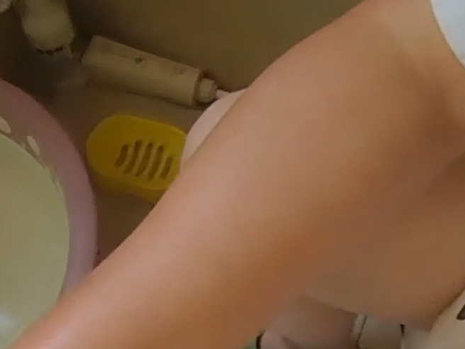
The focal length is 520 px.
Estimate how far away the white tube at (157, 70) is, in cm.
84.8
